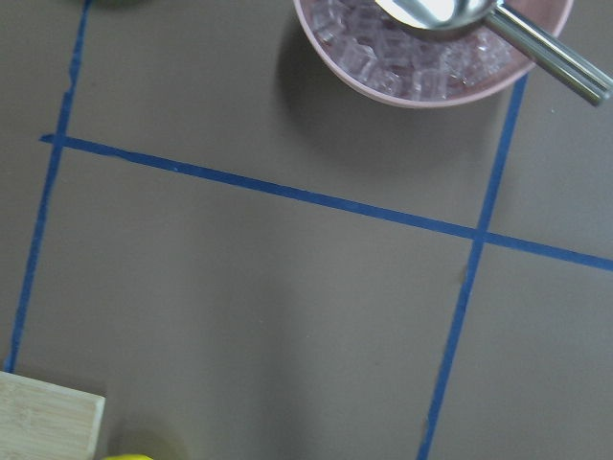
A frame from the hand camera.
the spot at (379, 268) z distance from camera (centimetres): 41.2
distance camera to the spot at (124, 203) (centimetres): 41.4
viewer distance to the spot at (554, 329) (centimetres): 41.2
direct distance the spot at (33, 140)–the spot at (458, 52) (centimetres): 38.5
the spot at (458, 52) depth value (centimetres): 34.7
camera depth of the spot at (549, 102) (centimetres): 40.1
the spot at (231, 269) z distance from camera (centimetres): 41.5
